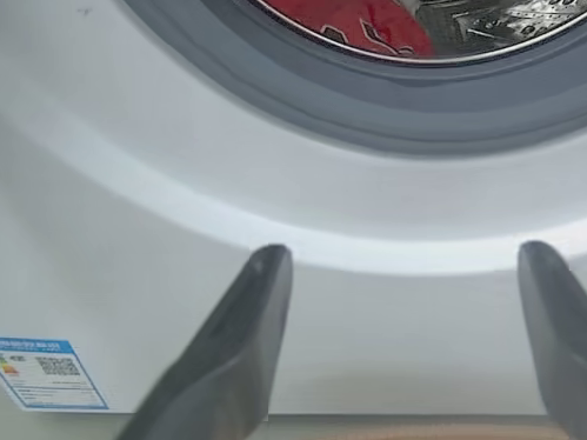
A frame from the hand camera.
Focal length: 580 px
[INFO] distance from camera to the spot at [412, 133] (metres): 0.313
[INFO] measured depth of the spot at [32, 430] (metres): 0.553
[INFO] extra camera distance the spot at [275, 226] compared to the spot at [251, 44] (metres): 0.075
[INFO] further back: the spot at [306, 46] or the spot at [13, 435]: spot at [13, 435]
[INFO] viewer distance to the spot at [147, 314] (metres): 0.416
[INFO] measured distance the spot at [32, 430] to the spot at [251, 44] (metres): 0.427
